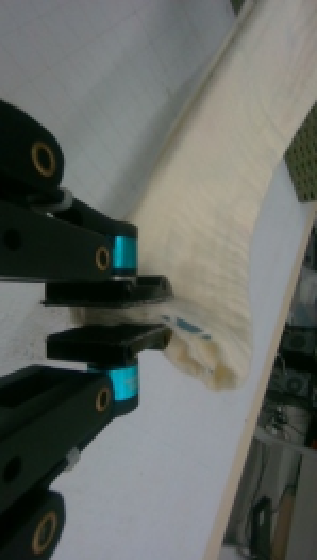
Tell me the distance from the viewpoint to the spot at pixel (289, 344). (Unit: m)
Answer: 1.590
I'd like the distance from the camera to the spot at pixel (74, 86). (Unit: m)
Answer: 0.201
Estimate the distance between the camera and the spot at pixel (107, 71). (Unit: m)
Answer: 0.221
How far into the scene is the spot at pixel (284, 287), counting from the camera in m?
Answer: 0.465
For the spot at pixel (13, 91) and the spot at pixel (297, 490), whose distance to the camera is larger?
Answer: spot at pixel (297, 490)
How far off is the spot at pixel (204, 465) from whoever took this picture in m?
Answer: 0.305
